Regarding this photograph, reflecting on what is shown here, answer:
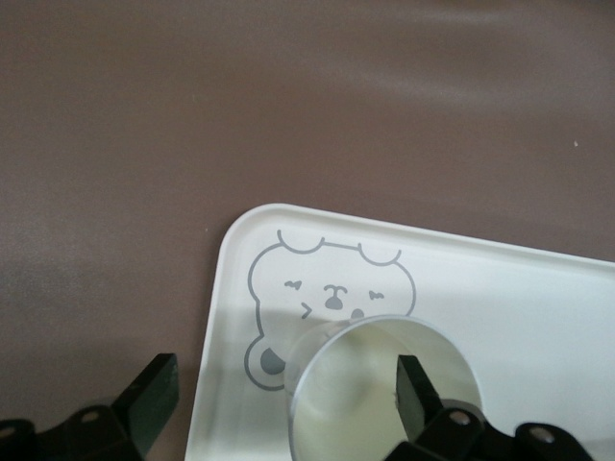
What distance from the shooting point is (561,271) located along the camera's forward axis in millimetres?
255

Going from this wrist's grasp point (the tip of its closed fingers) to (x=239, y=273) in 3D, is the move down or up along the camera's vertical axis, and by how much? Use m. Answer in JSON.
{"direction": "up", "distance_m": 0.040}

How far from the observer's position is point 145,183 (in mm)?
210

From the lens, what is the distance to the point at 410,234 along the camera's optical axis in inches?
9.14

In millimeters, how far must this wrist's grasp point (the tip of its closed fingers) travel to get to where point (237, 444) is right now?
66

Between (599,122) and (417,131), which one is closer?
(417,131)

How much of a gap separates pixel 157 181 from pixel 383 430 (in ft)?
0.608

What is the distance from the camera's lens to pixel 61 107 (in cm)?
20.7

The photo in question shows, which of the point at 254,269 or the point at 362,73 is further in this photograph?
the point at 362,73

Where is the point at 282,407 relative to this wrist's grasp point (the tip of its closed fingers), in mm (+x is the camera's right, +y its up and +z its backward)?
(-5, -34, -41)

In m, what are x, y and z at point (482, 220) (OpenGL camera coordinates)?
(0.117, 0.010, -0.251)

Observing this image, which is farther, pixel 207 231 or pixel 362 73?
pixel 362 73

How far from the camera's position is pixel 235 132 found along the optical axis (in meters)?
0.225

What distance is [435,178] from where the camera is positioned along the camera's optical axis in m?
0.248

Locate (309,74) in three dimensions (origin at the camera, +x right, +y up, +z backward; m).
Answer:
(0.000, 0.103, -0.240)

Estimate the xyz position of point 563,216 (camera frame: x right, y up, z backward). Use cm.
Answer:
(18.2, 1.3, -26.5)

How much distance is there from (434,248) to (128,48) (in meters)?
0.223

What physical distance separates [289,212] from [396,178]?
7.6cm

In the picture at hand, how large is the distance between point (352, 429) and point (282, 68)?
0.219 m

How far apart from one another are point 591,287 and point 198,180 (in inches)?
10.79

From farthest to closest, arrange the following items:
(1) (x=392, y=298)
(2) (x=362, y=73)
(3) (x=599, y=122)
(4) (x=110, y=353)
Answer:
(3) (x=599, y=122) → (2) (x=362, y=73) → (1) (x=392, y=298) → (4) (x=110, y=353)

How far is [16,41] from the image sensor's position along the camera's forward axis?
20.7 cm

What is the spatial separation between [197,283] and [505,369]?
20.0cm

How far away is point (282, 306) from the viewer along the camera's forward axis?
0.698 feet

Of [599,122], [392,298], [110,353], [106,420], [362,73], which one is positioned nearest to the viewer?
[106,420]

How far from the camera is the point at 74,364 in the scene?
0.626ft

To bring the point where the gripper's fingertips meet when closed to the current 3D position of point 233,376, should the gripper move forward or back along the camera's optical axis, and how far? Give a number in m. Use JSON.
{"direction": "forward", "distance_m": 0.038}
